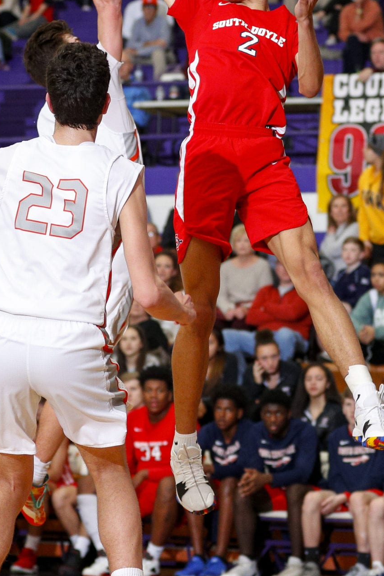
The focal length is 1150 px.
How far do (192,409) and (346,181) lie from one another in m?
6.68

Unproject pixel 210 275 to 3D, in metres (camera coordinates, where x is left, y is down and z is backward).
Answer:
(-0.08, -0.06, -5.15)

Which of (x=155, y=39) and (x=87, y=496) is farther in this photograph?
(x=155, y=39)

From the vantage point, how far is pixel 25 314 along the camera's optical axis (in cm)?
389

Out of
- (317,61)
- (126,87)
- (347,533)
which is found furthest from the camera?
(126,87)

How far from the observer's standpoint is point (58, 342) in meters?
3.86

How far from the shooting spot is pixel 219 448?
9024 mm

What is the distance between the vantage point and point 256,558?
28.9 ft

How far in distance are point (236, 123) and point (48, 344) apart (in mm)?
1632

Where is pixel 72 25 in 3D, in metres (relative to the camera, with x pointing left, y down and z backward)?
(1.72, -3.76, -16.42)

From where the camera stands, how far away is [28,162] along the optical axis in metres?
3.99

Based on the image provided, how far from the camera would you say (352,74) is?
467 inches

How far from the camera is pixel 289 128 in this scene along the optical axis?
13.4m

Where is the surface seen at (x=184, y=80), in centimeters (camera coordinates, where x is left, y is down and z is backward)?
(8, -233, -1285)

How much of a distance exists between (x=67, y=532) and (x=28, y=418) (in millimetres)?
5730

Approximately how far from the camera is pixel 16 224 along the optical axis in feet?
13.0

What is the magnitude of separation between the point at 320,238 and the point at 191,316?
7892 mm

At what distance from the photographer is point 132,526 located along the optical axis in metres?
4.07

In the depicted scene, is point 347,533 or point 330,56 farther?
point 330,56

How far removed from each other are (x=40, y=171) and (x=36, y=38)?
127 centimetres

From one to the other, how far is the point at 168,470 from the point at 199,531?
0.55 meters

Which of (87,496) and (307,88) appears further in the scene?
(87,496)

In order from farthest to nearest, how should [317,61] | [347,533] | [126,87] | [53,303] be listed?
1. [126,87]
2. [347,533]
3. [317,61]
4. [53,303]
